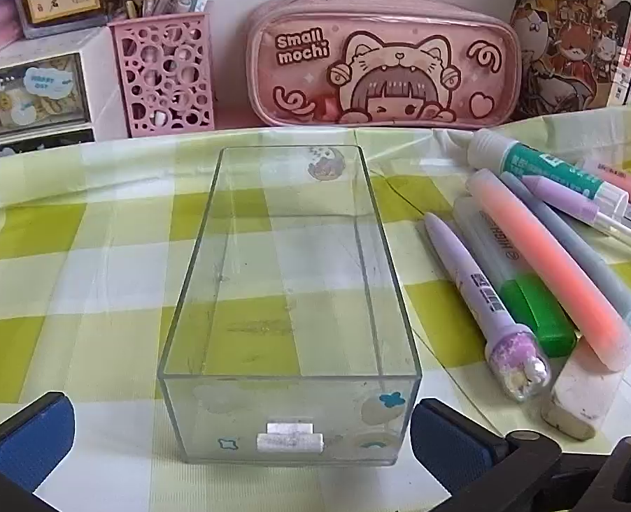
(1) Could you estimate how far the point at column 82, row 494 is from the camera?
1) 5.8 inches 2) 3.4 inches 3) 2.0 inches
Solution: 1
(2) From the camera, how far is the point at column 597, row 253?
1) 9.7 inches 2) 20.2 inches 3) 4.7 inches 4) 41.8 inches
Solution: 1
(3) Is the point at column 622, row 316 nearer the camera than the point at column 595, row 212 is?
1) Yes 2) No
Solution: 1
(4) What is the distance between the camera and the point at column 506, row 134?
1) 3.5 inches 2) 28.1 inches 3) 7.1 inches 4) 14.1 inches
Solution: 4
